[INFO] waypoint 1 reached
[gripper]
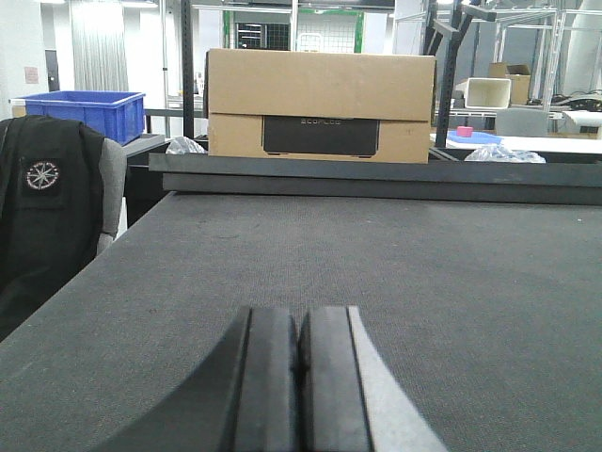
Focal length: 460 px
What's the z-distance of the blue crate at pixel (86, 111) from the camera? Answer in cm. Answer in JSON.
{"result_cm": 139}
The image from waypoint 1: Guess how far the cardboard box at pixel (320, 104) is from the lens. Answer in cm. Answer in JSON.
{"result_cm": 92}
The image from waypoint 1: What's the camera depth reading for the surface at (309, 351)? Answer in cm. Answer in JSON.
{"result_cm": 9}
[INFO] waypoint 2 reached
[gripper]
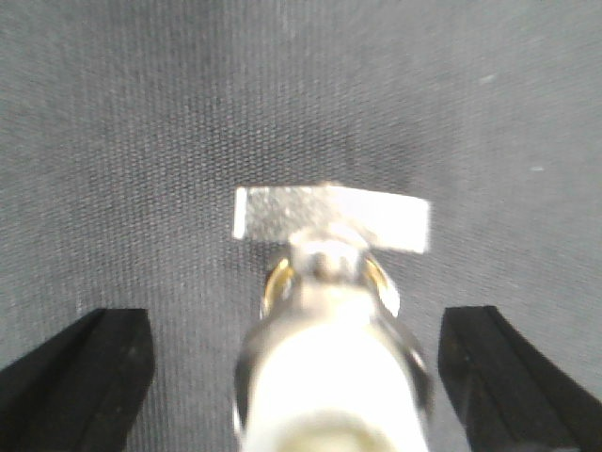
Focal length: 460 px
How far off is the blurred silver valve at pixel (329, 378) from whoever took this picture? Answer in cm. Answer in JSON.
{"result_cm": 8}
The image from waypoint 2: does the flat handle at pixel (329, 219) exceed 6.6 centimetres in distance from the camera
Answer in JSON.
{"result": true}
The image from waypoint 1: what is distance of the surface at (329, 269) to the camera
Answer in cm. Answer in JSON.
{"result_cm": 59}
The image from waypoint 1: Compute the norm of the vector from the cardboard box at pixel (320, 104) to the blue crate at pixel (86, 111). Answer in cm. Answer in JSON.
{"result_cm": 82}
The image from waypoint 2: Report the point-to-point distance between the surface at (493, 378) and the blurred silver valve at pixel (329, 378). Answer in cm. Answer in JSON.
{"result_cm": 3}
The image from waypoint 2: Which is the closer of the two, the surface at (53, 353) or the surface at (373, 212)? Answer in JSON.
{"result": "surface at (53, 353)"}
